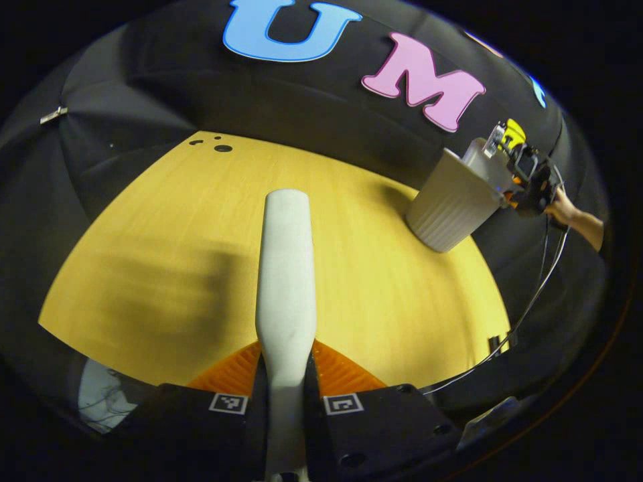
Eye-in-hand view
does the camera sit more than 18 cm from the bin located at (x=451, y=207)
yes
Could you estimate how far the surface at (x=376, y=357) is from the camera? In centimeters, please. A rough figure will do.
approximately 27 cm
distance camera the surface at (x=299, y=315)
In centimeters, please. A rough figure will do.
approximately 11 cm
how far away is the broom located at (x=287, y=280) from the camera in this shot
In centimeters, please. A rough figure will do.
approximately 12 cm
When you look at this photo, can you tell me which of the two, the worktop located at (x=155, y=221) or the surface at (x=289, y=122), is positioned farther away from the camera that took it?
the surface at (x=289, y=122)
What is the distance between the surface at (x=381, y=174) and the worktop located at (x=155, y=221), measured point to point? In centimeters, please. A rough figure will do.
approximately 75 cm
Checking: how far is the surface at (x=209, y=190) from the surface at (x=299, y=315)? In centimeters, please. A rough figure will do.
approximately 40 cm
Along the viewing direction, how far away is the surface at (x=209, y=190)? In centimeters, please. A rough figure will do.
approximately 40 cm
